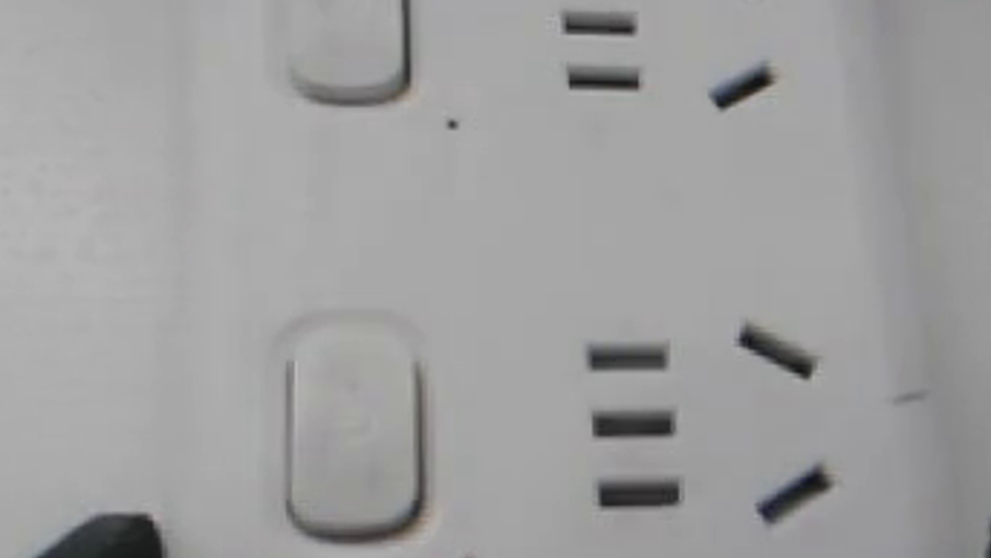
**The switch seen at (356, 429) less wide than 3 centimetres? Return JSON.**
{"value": true}

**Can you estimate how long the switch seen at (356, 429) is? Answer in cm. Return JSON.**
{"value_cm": 1.9}

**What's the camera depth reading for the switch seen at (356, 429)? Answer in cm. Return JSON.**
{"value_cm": 12.4}

